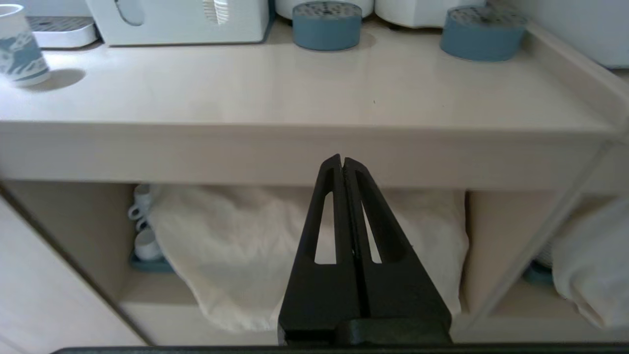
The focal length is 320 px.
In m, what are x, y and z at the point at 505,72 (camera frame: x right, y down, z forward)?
(0.278, -0.156, 0.465)

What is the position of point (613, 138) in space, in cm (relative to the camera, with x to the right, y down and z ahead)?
(33.8, -4.5, 36.1)

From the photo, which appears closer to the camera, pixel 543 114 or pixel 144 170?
pixel 543 114

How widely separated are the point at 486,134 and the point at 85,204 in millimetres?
706

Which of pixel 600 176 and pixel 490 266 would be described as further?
pixel 490 266

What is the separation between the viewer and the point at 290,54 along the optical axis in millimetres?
522

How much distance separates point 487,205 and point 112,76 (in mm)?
687

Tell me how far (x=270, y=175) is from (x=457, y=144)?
23.5 cm

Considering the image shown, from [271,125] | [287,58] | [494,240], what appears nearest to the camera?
[271,125]

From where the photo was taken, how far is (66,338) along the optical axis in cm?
83.9

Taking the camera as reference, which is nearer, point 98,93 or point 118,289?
point 98,93

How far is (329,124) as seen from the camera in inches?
14.42

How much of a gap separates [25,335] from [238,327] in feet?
1.970

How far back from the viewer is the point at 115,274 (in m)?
0.720

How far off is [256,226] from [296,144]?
33.4 cm

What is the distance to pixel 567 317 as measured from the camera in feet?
2.262

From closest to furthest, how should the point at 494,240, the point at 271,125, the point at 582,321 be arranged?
1. the point at 271,125
2. the point at 494,240
3. the point at 582,321

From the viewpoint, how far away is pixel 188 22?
52.9 cm

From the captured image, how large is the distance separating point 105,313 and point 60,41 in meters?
0.573

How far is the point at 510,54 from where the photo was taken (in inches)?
19.35

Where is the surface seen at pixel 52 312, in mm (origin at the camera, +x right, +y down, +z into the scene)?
(-606, 309, 735)

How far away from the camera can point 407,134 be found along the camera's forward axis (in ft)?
1.208

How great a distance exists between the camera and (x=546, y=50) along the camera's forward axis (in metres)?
0.470
